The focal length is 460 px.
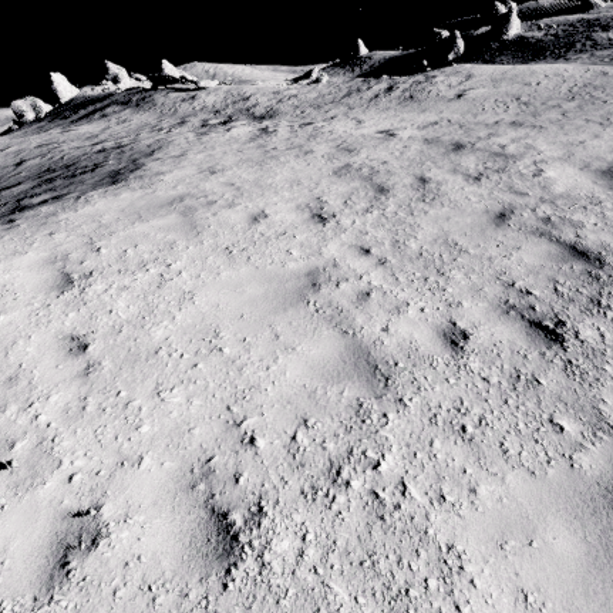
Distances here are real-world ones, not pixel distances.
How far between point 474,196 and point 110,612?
865 centimetres

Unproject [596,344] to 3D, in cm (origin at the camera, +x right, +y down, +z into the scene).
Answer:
(315, 43, 491)

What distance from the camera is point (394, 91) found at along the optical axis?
81.5 feet

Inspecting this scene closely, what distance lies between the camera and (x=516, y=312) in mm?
5526

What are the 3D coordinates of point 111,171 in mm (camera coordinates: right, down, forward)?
(-4998, -3409, 12031)

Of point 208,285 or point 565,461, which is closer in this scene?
point 565,461

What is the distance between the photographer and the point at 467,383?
4.47 metres

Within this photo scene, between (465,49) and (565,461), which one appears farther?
(465,49)

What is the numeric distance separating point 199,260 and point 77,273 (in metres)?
1.60

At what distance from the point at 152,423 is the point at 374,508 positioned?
210cm

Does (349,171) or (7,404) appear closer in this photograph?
(7,404)

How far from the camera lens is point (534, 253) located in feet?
22.2

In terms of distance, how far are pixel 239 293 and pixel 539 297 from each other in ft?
12.4

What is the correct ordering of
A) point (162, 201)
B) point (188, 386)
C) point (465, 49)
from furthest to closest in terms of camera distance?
1. point (465, 49)
2. point (162, 201)
3. point (188, 386)

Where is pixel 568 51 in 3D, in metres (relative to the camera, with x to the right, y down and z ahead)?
(21.92, -21.11, 40.13)

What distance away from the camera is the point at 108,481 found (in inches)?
140

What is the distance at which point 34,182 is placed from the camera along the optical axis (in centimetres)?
1239

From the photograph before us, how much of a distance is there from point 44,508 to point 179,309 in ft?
8.88

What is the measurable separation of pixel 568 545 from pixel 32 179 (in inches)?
576

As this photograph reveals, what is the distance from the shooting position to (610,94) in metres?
17.6

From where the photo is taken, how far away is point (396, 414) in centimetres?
411

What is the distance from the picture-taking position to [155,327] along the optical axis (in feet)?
17.2

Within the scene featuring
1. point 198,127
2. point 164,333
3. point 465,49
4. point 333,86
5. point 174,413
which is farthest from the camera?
point 465,49
